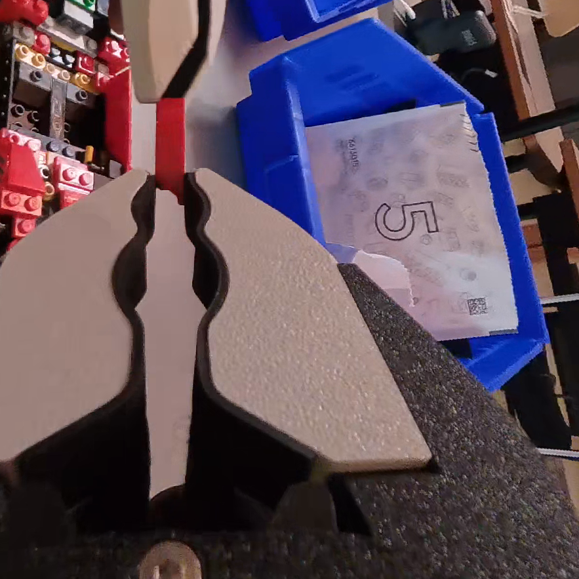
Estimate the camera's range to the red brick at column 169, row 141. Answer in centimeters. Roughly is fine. About 13cm
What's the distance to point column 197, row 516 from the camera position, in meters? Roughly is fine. About 0.25m
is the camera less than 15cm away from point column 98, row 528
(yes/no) No
